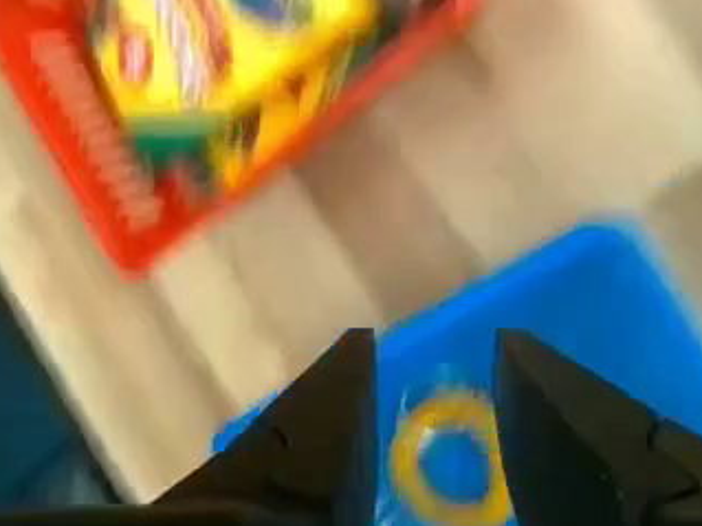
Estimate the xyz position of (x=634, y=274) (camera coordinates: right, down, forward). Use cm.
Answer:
(6.4, 0.2, 15.8)

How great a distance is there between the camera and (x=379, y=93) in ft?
0.79

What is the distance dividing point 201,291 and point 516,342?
22.3cm

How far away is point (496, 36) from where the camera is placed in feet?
0.71

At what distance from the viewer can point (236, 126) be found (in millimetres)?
234

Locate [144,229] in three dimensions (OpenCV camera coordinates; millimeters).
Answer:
(-70, -12, 246)

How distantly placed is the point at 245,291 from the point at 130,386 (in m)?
0.09

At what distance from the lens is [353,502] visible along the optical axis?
2.89 inches

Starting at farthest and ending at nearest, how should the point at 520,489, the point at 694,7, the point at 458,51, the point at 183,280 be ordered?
1. the point at 183,280
2. the point at 458,51
3. the point at 694,7
4. the point at 520,489

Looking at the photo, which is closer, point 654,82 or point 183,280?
point 654,82

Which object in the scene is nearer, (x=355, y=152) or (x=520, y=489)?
(x=520, y=489)

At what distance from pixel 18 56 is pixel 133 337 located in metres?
0.14

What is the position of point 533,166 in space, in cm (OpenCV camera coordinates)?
(5.8, -3.1, 22.1)

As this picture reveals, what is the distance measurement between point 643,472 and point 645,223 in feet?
0.53

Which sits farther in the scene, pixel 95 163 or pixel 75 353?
pixel 75 353

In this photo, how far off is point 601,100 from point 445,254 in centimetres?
7.2

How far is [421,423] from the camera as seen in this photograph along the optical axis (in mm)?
258

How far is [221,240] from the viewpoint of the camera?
292mm

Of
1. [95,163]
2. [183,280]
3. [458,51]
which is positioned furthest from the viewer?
[183,280]

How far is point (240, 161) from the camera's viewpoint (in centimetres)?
24.2

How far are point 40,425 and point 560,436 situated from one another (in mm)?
902

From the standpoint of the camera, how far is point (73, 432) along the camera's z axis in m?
0.37

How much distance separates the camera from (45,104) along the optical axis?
9.74 inches
